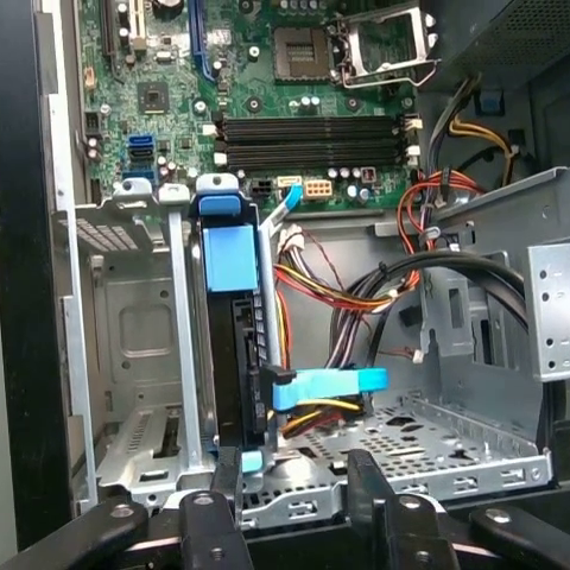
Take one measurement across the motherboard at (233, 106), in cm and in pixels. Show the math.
Real size ~ 24.3 cm
Endpoints: (84, 106), (412, 106)
Apparent size = 412 - 84 = 328 px
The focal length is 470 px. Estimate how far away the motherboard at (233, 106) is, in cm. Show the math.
Distance from the camera = focal length * real size / apparent size = 470 * 24.3 / 328 = 34.8 cm
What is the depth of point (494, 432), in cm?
24.4
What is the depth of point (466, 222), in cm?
31.5
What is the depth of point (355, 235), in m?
0.364
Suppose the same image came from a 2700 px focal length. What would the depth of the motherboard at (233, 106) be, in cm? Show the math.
Distance from the camera = focal length * real size / apparent size = 2700 * 24.3 / 328 = 200.0 cm
